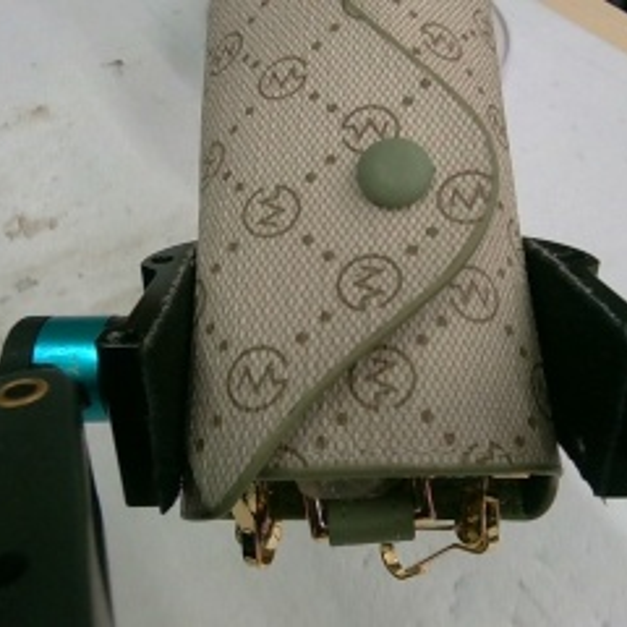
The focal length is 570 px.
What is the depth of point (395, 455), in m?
0.084
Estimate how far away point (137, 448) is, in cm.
8.1
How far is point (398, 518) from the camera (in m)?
0.089
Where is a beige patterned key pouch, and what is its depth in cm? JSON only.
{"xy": [367, 372], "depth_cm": 8.7}
